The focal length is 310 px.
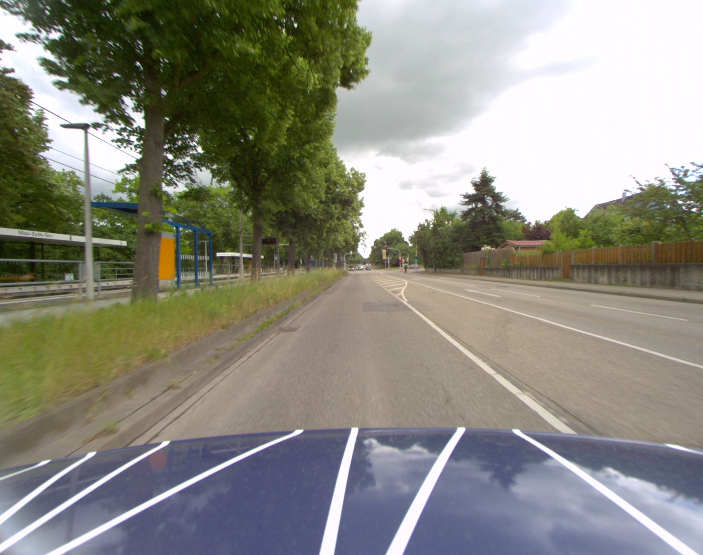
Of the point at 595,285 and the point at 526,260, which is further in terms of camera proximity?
the point at 526,260

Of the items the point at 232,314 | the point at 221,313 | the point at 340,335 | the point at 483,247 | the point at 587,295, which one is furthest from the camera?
the point at 483,247

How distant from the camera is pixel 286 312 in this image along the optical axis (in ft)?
35.4

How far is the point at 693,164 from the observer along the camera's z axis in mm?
15154

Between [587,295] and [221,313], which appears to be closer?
[221,313]

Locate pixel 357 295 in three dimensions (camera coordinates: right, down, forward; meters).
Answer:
(0.33, 0.97, 17.07)

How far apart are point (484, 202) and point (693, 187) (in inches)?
910

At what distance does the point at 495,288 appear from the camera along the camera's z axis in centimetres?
1872

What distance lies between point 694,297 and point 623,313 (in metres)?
4.55

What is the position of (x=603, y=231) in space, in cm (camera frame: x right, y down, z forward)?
(2118, -386, 2613)

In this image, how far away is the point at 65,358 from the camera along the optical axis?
3574 mm

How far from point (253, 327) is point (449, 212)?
4843cm

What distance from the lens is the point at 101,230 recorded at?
103 ft

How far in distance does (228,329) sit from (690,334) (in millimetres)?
9708

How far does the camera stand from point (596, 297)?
13288 mm

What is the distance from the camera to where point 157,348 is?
4.47 m

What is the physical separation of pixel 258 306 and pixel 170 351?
14.4 feet

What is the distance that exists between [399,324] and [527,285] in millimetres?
15203

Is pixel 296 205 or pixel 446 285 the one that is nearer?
pixel 296 205

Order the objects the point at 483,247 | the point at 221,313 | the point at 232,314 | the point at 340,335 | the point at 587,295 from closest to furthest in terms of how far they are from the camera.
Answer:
the point at 221,313, the point at 232,314, the point at 340,335, the point at 587,295, the point at 483,247

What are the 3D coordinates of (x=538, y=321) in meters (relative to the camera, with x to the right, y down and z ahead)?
(5.07, 1.19, 8.51)

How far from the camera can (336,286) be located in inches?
1043

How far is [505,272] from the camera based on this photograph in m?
29.6
